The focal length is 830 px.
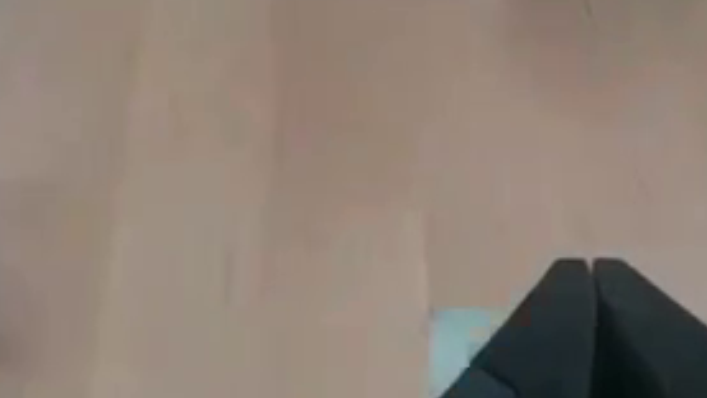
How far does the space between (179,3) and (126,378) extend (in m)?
0.14

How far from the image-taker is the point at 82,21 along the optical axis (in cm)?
31.8

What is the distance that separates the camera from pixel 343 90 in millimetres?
288

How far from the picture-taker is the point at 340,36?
0.30 meters

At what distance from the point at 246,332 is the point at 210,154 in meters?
0.07

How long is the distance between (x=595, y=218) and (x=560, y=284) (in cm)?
16.5

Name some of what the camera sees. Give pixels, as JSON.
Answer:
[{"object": "sachet", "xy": [463, 343]}]

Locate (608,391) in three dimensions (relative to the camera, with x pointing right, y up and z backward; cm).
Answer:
(2.8, -2.1, -8.7)

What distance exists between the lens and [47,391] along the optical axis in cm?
24.4

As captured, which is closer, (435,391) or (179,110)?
(435,391)

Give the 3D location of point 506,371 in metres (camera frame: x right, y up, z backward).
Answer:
(0.014, -0.015, -0.073)

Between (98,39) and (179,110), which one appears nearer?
(179,110)

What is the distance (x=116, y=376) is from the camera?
244mm

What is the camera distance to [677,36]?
0.933 ft

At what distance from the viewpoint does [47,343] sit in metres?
0.25

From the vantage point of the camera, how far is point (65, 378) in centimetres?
24.5

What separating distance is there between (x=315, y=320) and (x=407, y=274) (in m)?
0.03

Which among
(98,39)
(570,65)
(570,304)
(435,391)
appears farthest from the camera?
(98,39)
